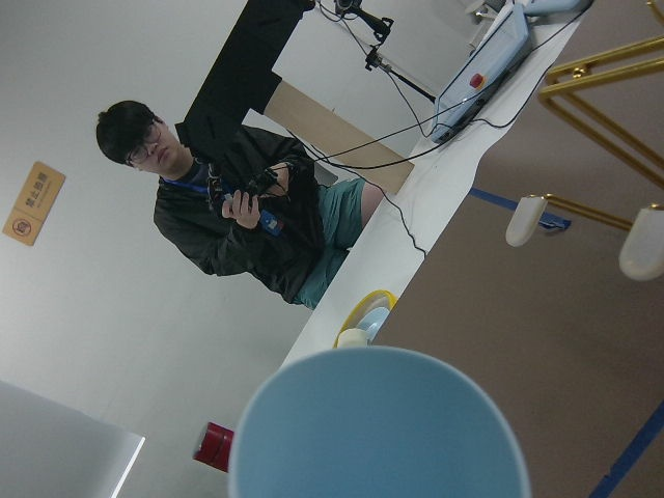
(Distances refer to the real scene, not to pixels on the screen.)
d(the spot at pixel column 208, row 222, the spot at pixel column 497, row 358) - 1.333 m.
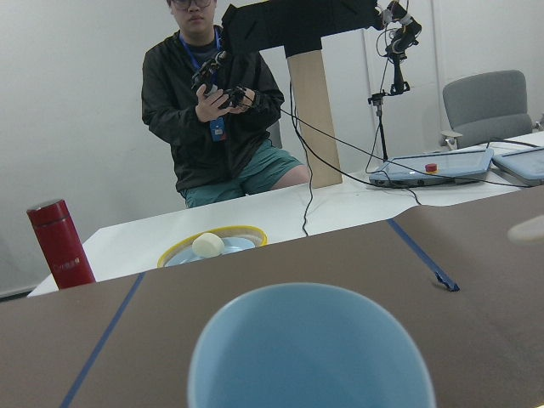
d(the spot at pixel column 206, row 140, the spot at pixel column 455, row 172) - 0.878 m.
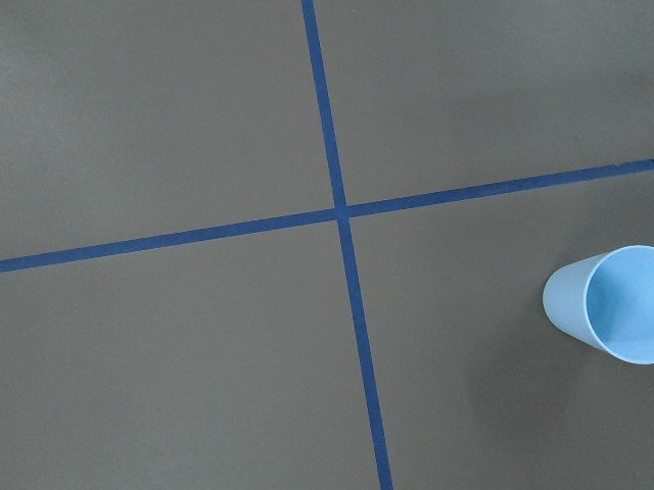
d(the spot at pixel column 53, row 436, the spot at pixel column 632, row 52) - 0.577 m.
